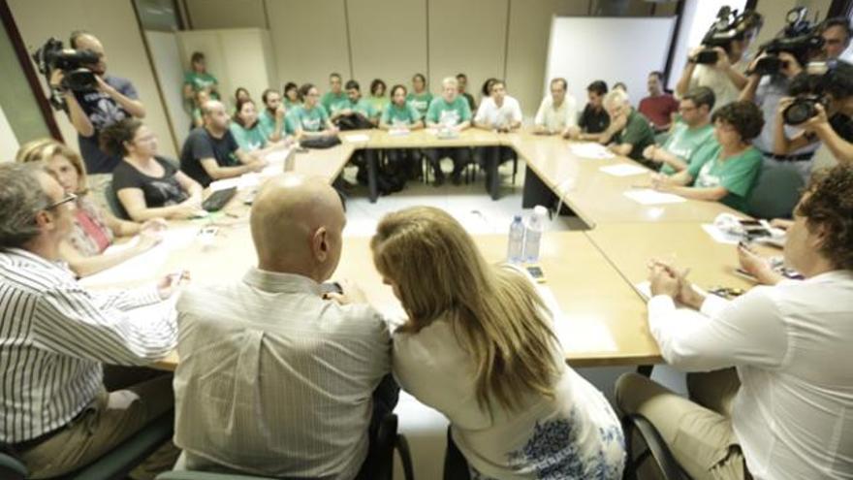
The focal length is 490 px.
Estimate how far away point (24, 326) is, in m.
1.191
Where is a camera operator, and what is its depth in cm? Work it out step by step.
Position in the image: (778, 84)
Edges: (774, 164), (792, 9)
Size in pixels = √((792 - 774)² + (164 - 9)²) = 156 px
True size ≈ 86.2 cm
Depth = focal length × true size / size in pixels = 490 × 86.2 / 156 = 270.8 cm
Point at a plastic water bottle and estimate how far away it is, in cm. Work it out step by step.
Position in the image: (534, 234)
Edges: (528, 263), (540, 205)
Size in pixels = √((540 - 528)² + (263 - 205)²) = 59 px
True size ≈ 22.4 cm
Depth = focal length × true size / size in pixels = 490 × 22.4 / 59 = 186.0 cm
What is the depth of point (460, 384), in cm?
110.2
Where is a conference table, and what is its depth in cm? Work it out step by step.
Position in the image: (568, 256)
Edges: (112, 285), (776, 251)
Size in pixels = √((776 - 112)² + (285 - 251)²) = 665 px
True size ≈ 266.5 cm
Depth = focal length × true size / size in pixels = 490 × 266.5 / 665 = 196.4 cm
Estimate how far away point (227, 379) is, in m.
1.085
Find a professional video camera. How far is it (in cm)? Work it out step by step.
Position in the image: (68, 67)
Edges: (42, 47), (92, 89)
Size in pixels = √((92 - 42)² + (89 - 47)²) = 65 px
True size ≈ 35.0 cm
Depth = focal length × true size / size in pixels = 490 × 35.0 / 65 = 263.8 cm
